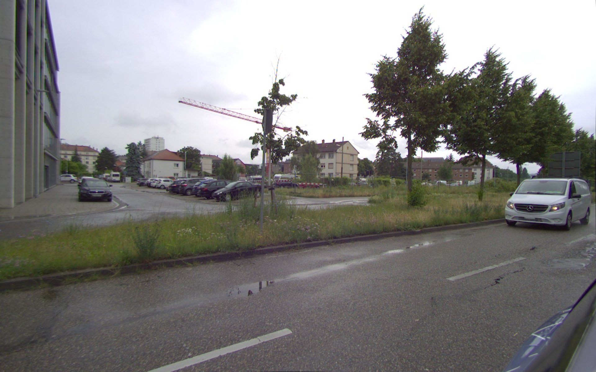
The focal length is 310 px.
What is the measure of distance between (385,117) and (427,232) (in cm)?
886

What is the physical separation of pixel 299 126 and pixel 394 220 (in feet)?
13.8

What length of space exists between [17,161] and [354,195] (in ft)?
77.0

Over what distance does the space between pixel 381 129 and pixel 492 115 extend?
11.9 m

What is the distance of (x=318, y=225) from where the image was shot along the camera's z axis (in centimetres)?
850

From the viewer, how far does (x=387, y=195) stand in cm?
2111

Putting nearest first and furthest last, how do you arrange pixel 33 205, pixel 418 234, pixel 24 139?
1. pixel 418 234
2. pixel 33 205
3. pixel 24 139

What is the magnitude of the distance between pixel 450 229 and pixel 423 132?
300 inches

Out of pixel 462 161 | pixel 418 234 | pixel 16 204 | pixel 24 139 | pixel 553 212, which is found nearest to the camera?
pixel 418 234

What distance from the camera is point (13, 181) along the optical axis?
1730 centimetres

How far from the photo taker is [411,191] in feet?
52.9

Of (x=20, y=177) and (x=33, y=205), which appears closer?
(x=33, y=205)

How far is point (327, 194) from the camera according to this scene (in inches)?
999

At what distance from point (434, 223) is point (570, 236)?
12.7 ft

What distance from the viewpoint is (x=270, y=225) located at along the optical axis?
25.1 ft

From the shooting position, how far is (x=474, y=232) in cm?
990

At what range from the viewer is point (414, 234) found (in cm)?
922

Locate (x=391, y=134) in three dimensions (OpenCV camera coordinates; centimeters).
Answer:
(526, -251, 1666)

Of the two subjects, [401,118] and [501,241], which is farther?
[401,118]

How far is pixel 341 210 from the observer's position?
470 inches

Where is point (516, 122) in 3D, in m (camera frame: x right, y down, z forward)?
(15.12, -3.91, 20.96)

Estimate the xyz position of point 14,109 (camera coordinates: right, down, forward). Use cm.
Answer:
(-1563, -393, 1725)

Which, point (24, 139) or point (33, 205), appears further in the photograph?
point (24, 139)
